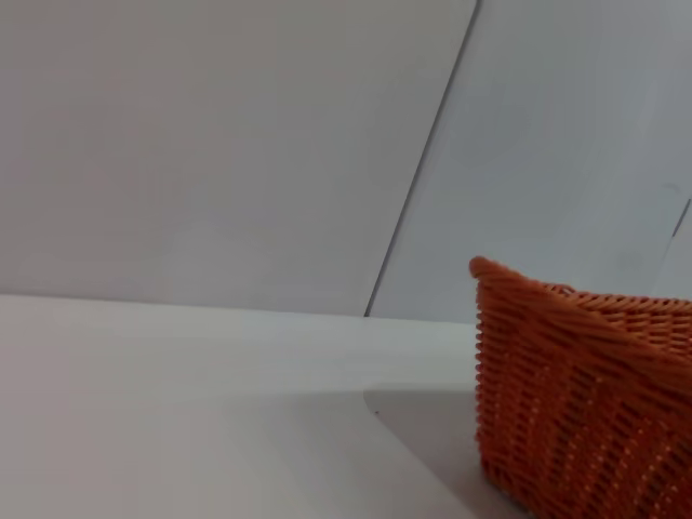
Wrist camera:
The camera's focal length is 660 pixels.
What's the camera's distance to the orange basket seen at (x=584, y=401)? 30.1 centimeters
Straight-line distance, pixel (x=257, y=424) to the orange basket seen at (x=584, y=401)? 16.7 centimeters
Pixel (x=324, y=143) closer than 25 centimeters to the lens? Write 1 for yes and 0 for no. 0
